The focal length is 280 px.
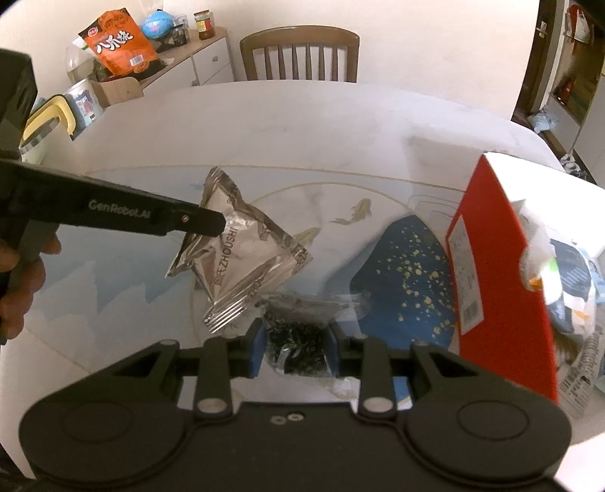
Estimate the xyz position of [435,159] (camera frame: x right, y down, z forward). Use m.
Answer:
(0.168, -0.130, 0.319)

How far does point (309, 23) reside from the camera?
766 millimetres

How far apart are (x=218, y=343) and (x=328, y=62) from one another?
1.176 meters

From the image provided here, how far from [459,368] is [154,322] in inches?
9.10

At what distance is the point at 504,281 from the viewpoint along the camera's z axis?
0.480ft

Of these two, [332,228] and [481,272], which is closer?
[481,272]

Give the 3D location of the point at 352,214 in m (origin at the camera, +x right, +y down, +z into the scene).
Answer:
(0.046, -0.045, 0.272)

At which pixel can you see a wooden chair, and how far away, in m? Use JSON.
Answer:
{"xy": [300, 37], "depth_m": 0.790}

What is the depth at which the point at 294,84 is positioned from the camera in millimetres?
425

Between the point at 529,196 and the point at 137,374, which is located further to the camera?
the point at 529,196

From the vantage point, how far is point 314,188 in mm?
290

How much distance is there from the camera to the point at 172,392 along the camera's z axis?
69 mm

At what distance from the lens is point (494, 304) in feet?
0.511

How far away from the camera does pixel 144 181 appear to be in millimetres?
313

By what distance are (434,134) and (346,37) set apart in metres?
0.740

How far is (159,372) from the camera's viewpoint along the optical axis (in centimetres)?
6.5

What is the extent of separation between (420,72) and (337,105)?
0.796m

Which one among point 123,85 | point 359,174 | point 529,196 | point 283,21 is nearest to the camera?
point 529,196
